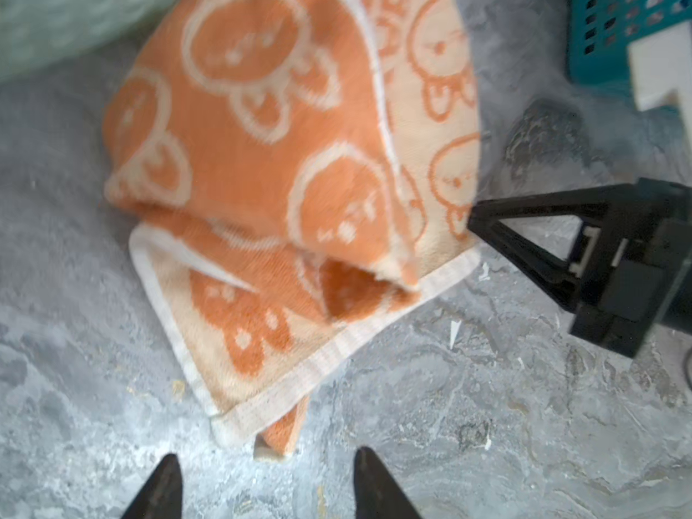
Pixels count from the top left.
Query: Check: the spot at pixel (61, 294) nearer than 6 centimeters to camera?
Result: no
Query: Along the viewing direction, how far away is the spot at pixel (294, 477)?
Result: 21.4 centimeters
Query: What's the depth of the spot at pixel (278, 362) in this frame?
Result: 18.3 centimeters
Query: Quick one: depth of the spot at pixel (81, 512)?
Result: 14.8 centimeters
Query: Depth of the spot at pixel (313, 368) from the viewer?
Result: 19.1 centimeters
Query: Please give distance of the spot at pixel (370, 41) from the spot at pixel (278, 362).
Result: 13.6 centimeters
